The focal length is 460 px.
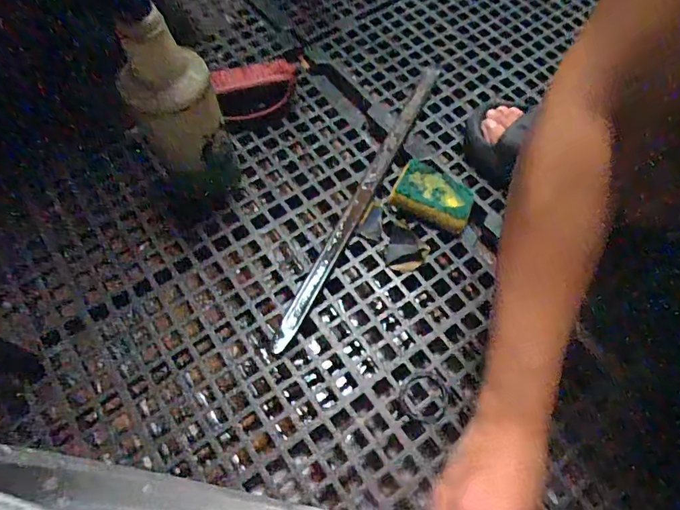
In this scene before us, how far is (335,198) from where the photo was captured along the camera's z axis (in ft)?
1.93

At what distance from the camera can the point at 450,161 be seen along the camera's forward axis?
0.62 metres

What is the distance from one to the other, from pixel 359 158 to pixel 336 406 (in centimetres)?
31.7

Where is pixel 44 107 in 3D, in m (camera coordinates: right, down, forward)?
(-0.286, -0.144, 0.473)

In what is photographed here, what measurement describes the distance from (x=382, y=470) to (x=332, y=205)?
1.013 feet

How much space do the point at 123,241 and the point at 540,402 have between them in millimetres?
481

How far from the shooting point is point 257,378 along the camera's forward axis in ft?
1.60

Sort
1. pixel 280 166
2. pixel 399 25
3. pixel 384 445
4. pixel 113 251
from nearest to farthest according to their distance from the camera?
1. pixel 384 445
2. pixel 113 251
3. pixel 280 166
4. pixel 399 25

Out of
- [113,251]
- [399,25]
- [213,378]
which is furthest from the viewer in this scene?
[399,25]

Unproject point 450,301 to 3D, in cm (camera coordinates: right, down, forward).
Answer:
(12.6, 5.3, 51.9)

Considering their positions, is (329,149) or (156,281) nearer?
(156,281)

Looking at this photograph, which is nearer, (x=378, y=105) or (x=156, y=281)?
(x=156, y=281)

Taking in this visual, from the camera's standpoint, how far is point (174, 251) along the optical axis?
1.822ft

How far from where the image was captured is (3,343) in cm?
50.3

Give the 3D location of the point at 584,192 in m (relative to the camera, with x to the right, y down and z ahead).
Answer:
(0.182, -0.046, 0.330)

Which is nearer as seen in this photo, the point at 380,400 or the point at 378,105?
the point at 380,400

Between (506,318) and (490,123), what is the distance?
0.33 m

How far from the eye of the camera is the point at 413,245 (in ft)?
1.80

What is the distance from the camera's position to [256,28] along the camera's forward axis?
74.4 centimetres

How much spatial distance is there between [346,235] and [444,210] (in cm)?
12.1

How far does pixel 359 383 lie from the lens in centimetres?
48.0

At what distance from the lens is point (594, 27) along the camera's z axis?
0.29m

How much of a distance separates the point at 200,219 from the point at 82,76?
186 millimetres
